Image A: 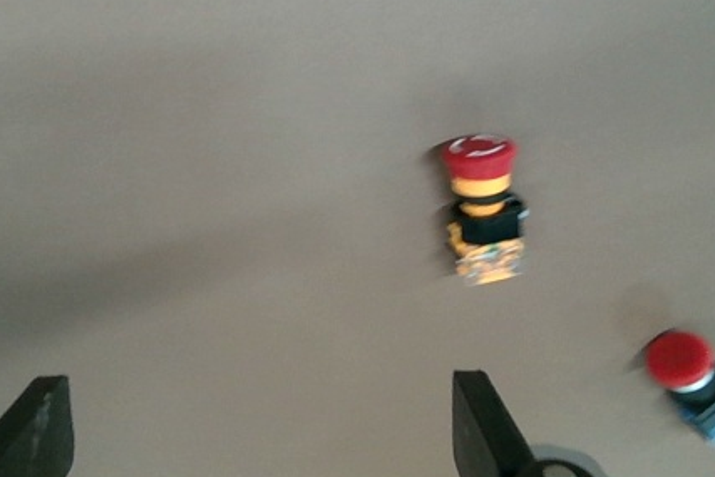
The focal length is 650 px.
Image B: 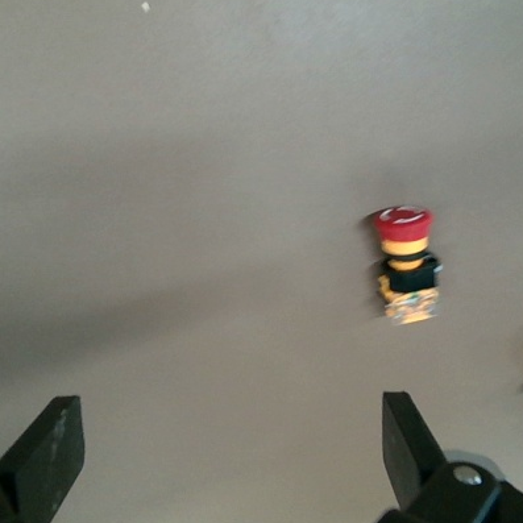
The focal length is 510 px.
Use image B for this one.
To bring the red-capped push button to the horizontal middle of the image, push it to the left.
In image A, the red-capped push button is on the right.
